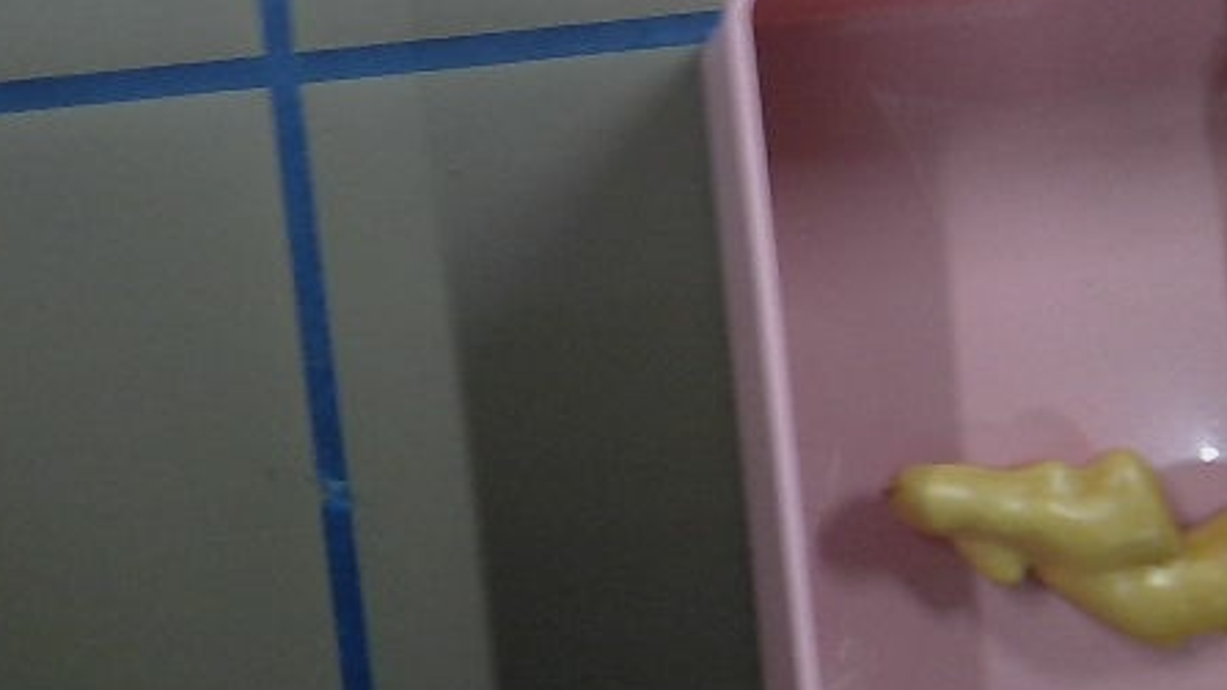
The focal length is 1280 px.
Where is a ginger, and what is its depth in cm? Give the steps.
Position in the image: (1088, 526)
Edges: (1094, 613), (1138, 454)
Size in the image = sqrt((1138 - 1094)^2 + (613 - 454)^2) = 165 px
Actual size ≈ 5.0 cm
Depth = focal length * actual size / size in the image = 1280 * 5.0 / 165 = 38.8 cm
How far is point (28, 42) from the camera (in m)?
0.402
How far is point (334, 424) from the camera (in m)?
0.410
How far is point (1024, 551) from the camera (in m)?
0.380
